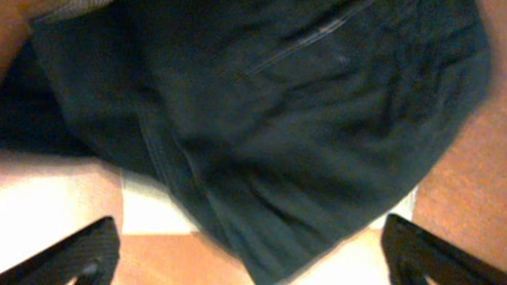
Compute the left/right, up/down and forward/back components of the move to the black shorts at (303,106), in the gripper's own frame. Right by 5.0 centimeters, then down by 2.6 centimeters, then forward by 18.9 centimeters
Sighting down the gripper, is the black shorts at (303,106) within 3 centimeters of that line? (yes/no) No
